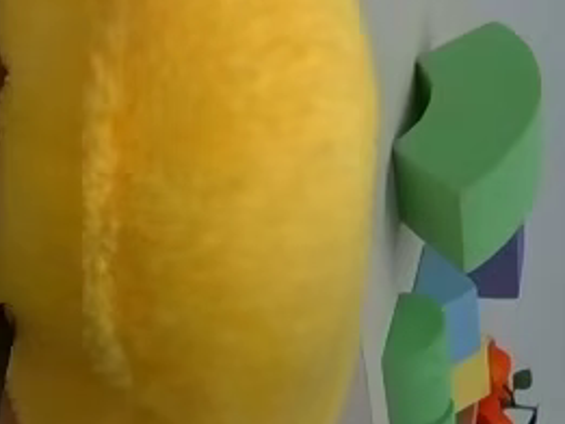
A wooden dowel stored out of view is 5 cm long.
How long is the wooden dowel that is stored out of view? The wooden dowel is 5 cm long.
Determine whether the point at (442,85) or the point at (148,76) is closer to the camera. the point at (148,76)
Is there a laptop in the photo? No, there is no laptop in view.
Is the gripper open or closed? Can't tell from this view.
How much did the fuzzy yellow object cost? The photo can't show what the fuzzy yellow object cost.
